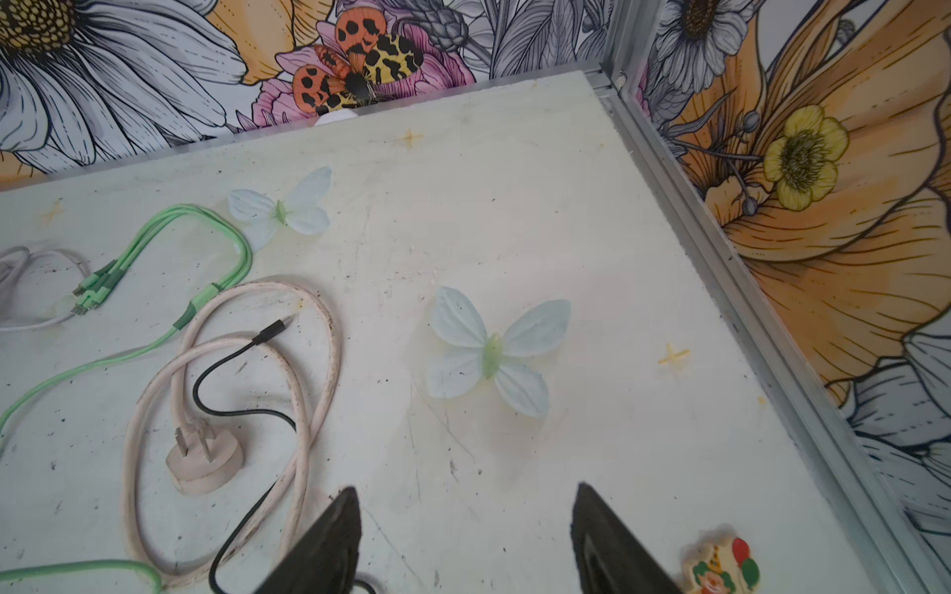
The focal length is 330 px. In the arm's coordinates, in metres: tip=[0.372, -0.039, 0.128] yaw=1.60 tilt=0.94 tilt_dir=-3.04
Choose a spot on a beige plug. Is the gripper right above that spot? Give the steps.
Beige plug: pixel (203, 461)
Going straight down, the gripper lands at: (482, 499)
Offset right in the image ≈ -0.167 m
Offset up in the image ≈ 0.021 m
Image right, in the arm's axes = (cos(yaw), sin(yaw)) = (cos(1.60), sin(1.60)) = (-0.029, 1.000)
Image up, in the arm's axes = (-sin(yaw), cos(yaw)) = (-1.000, -0.029)
Move = offset right · image right + offset up · image up = -0.167 · (-0.029, 1.000) + 0.021 · (-1.000, -0.029) = (-0.016, -0.168) m
New position = tip + move = (0.372, -0.039) + (-0.016, -0.168) = (0.356, -0.207) m
Distance to move = √((-0.016)² + (-0.168)²) = 0.169 m
Lined up (within 0.02 m)? 0.169 ≥ 0.02, so no
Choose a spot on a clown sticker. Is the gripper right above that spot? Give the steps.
Clown sticker: pixel (721, 568)
Going straight down, the gripper lands at: (482, 499)
Offset right in the image ≈ 0.124 m
Offset up in the image ≈ -0.031 m
Image right, in the arm's axes = (cos(yaw), sin(yaw)) = (cos(1.60), sin(1.60)) = (-0.029, 1.000)
Image up, in the arm's axes = (-sin(yaw), cos(yaw)) = (-1.000, -0.029)
Move = offset right · image right + offset up · image up = 0.124 · (-0.029, 1.000) + (-0.031) · (-1.000, -0.029) = (0.027, 0.125) m
New position = tip + move = (0.372, -0.039) + (0.027, 0.125) = (0.399, 0.086) m
Distance to move = √(0.027² + 0.125²) = 0.128 m
Lined up (within 0.02 m)? 0.128 ≥ 0.02, so no
